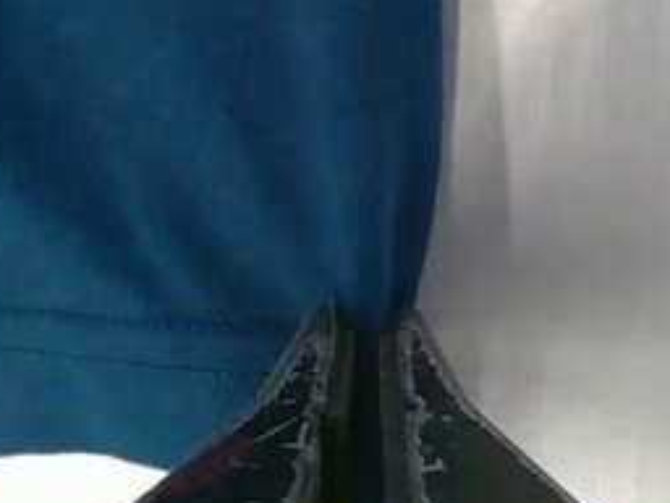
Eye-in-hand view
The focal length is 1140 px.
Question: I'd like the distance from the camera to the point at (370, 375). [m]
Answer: 0.124 meters

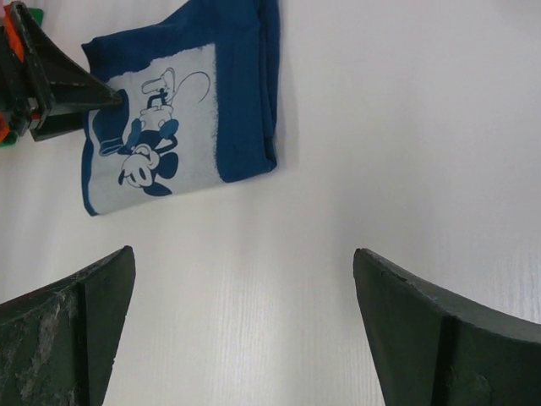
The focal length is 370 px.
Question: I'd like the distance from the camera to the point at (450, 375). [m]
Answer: 0.080 meters

